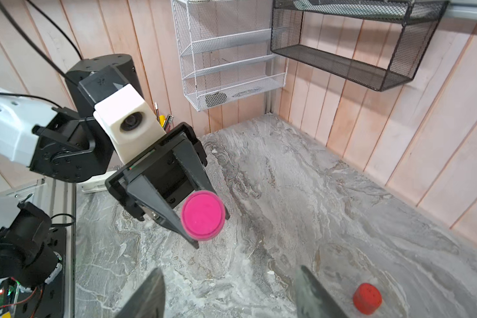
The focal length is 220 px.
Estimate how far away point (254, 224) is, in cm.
50.0
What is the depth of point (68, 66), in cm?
56.2
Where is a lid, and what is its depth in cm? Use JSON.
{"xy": [203, 208], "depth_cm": 16.2}
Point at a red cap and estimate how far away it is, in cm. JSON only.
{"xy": [367, 297], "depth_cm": 34.9}
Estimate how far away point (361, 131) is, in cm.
62.1
